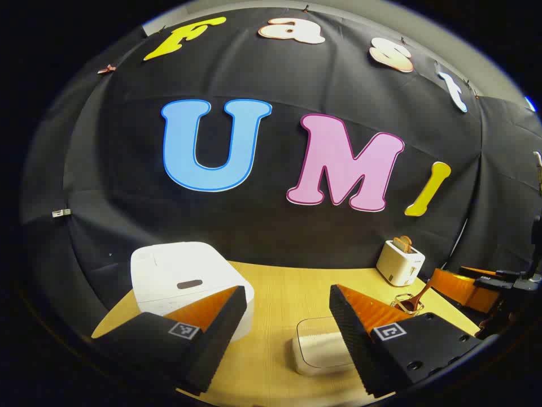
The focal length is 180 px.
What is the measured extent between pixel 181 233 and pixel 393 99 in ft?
2.971

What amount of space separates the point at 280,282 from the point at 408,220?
1.892 feet

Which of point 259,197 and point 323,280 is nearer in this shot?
point 259,197

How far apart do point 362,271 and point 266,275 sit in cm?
42.5

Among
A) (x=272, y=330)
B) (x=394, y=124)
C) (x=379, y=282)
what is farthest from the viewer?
(x=379, y=282)

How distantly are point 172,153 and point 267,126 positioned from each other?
0.301 metres

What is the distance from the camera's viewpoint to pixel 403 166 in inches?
18.76

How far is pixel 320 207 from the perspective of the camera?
556 millimetres

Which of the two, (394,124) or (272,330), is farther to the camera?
(394,124)

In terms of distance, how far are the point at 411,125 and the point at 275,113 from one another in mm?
457

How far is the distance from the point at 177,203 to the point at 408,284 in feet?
3.120

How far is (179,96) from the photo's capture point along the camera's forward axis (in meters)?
0.411

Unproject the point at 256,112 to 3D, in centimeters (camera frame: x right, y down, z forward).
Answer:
(-4.7, -28.3, 43.8)

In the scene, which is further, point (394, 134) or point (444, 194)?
point (444, 194)

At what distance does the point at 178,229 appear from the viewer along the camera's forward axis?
602 mm

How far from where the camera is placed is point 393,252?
1.913ft

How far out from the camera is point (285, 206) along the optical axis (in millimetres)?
557

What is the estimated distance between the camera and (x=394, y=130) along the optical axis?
1.425 ft

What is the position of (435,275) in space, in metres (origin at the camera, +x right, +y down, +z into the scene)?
(0.362, 0.182, 0.245)

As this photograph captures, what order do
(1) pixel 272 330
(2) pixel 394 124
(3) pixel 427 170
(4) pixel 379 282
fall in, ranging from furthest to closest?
(4) pixel 379 282 > (3) pixel 427 170 > (2) pixel 394 124 > (1) pixel 272 330

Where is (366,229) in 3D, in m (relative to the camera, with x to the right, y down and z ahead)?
(0.351, 0.107, 0.594)

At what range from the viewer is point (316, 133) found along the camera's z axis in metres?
0.457

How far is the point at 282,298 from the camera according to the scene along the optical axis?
0.509 meters
